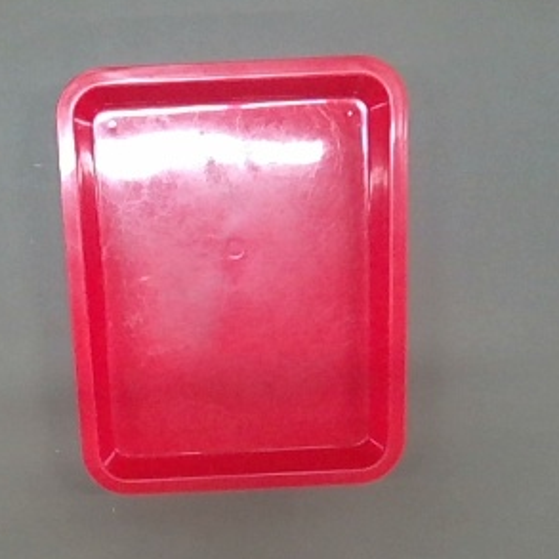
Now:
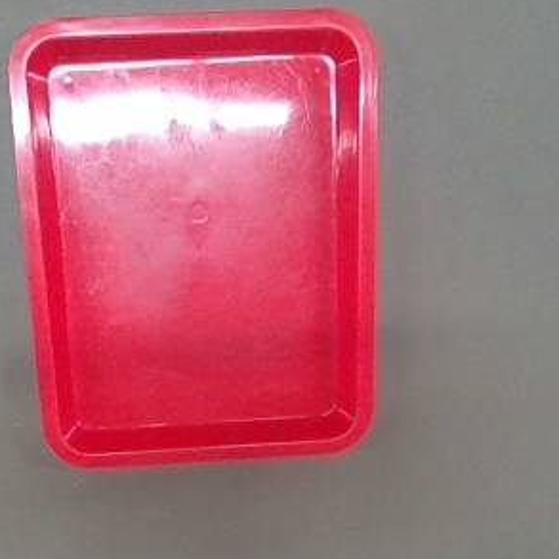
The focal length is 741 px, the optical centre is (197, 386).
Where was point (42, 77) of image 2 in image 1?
[88, 122]
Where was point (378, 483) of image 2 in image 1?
[410, 513]
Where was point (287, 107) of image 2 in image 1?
[320, 148]
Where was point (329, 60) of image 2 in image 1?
[360, 103]
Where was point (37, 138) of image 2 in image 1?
[82, 178]
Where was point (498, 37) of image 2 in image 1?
[526, 80]
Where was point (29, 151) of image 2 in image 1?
[74, 191]
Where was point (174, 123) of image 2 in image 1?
[212, 163]
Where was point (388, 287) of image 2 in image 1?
[419, 320]
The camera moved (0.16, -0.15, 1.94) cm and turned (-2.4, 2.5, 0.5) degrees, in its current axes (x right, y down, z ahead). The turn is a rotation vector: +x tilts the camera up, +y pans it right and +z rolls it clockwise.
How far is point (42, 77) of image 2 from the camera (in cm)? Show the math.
Match in image 1: (88, 122)
Lens distortion: small
Without the rotation = (88, 122) rotated by (2.4, -2.5, -0.5) degrees = (50, 85)
Parallax in x = 50 − 42 = 8 px, too small to triangulate
Estimated depth ≈ 53.5 cm
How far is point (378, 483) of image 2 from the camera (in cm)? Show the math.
Match in image 1: (410, 513)
Lens distortion: small
Without the rotation = (410, 513) rotated by (2.4, -2.5, -0.5) degrees = (375, 478)
Parallax in y = 478 − 483 = -5 px, too small to triangulate
Estimated depth ≈ 63.6 cm
